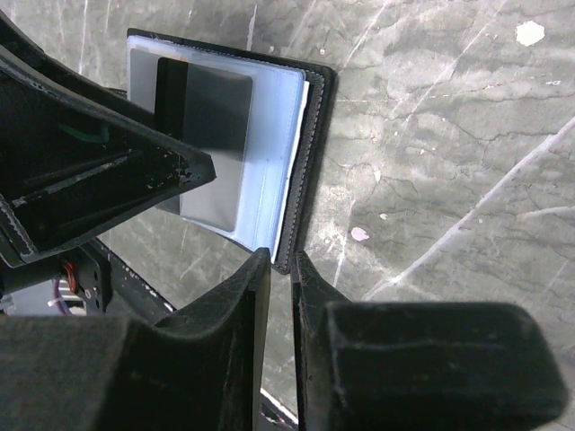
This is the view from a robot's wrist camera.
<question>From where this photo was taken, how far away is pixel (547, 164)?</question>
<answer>11.3 centimetres.</answer>
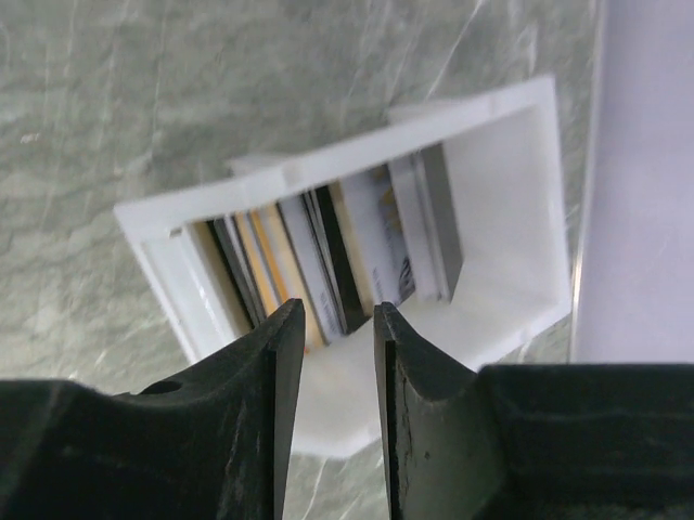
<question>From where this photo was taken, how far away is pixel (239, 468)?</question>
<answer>6.5 centimetres.</answer>
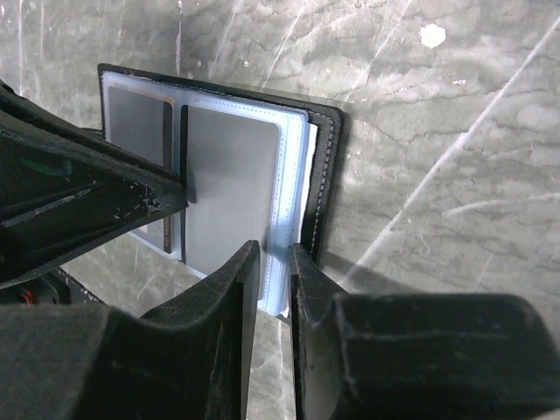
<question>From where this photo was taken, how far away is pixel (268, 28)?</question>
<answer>13.8 centimetres.</answer>
